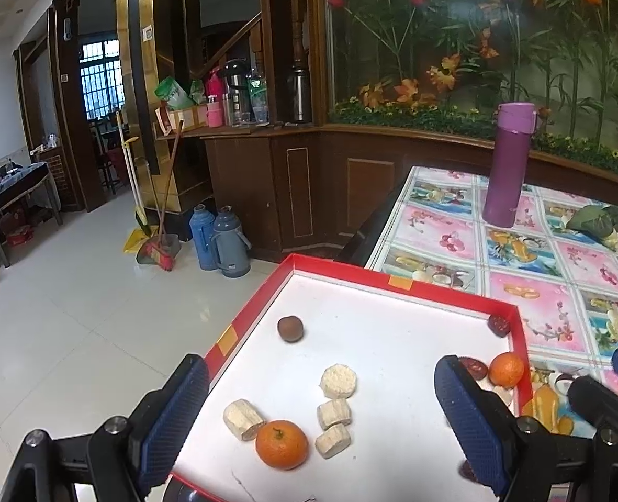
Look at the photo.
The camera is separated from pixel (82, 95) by 242 cm.
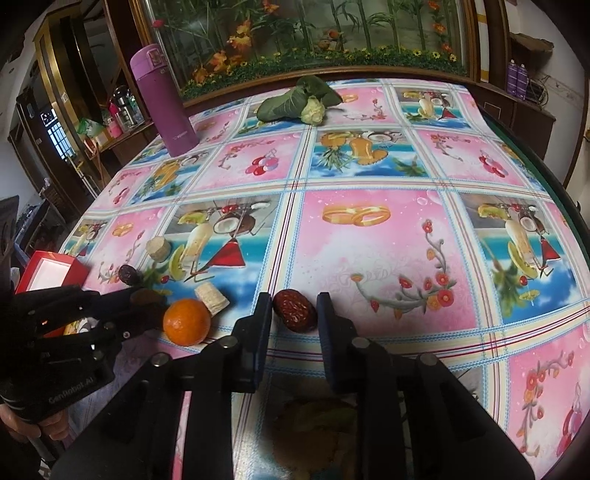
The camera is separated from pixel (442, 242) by 14 cm.
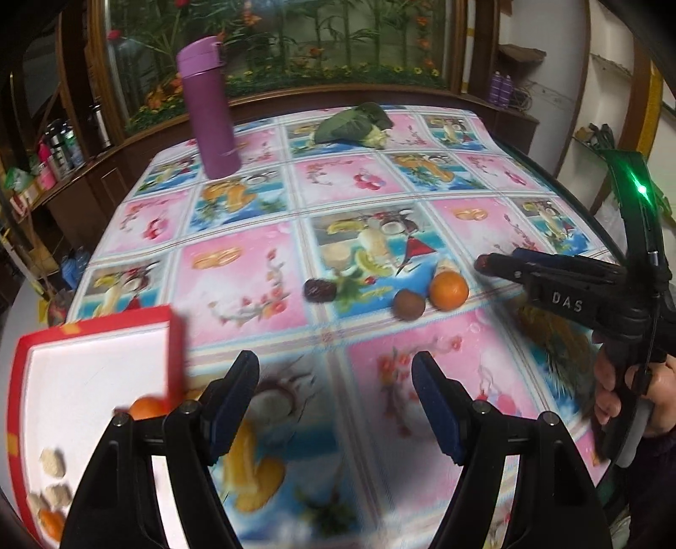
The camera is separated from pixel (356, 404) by 16 cm.
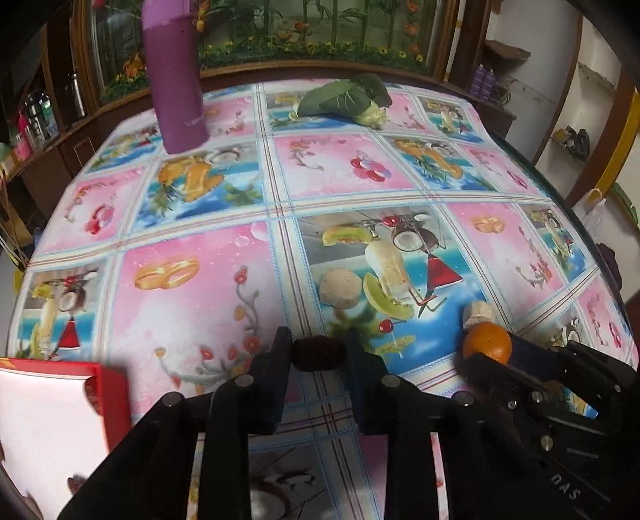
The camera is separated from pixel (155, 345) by 12 cm.
